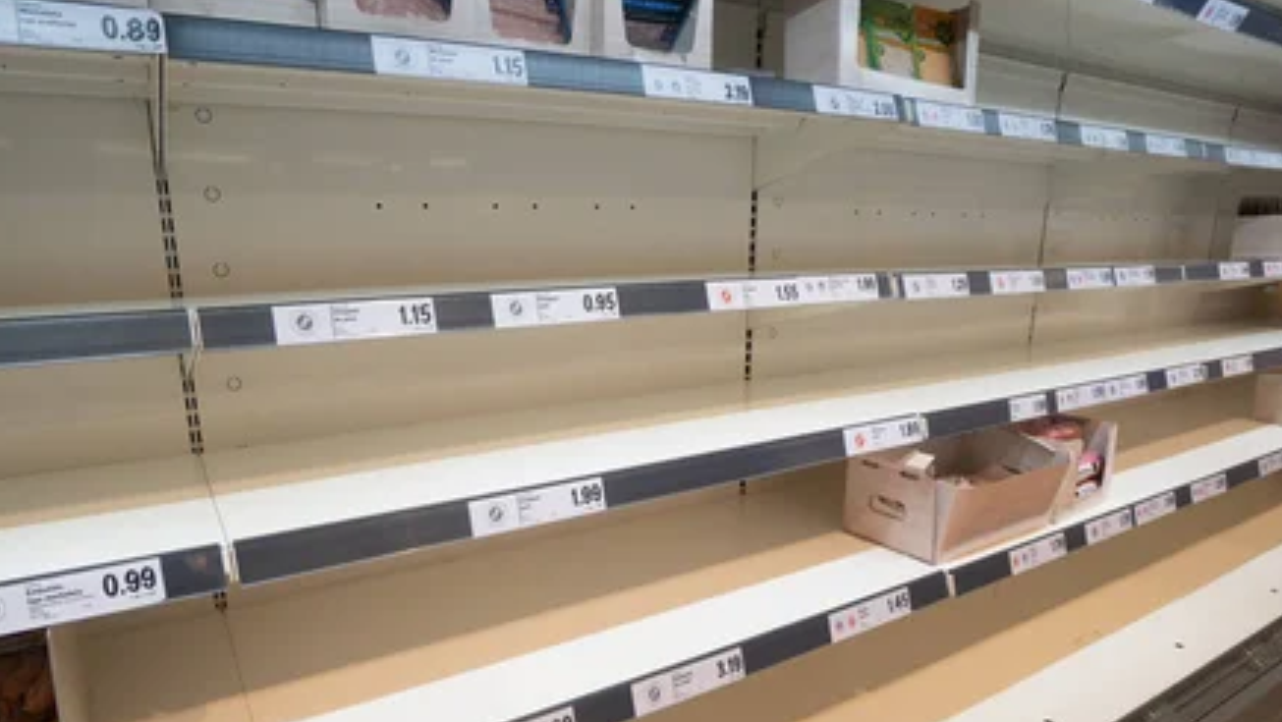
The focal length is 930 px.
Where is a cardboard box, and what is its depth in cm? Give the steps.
Pixel: (956, 493)
Edge pixels: (844, 511), (1071, 472)
Span in the image = √((1071 - 844)² + (511 - 472)²) = 230 px
True span ≈ 37.1 cm
Depth = focal length · true span / span in the image = 930 · 37.1 / 230 = 150.0 cm
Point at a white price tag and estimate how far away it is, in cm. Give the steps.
Pixel: (449, 60)
Edge pixels: (375, 54), (526, 69)
Span in the image = √((526 - 375)² + (69 - 54)²) = 152 px
True span ≈ 15.5 cm
Depth = focal length · true span / span in the image = 930 · 15.5 / 152 = 94.8 cm
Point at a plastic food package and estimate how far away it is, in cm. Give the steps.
Pixel: (909, 39)
Edge pixels: (862, 16), (959, 72)
Span in the image = √((959 - 862)² + (72 - 16)²) = 112 px
True span ≈ 16.8 cm
Depth = focal length · true span / span in the image = 930 · 16.8 / 112 = 139.5 cm
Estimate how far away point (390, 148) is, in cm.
130.7
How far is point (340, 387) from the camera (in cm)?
134.2
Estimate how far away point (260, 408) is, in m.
1.289
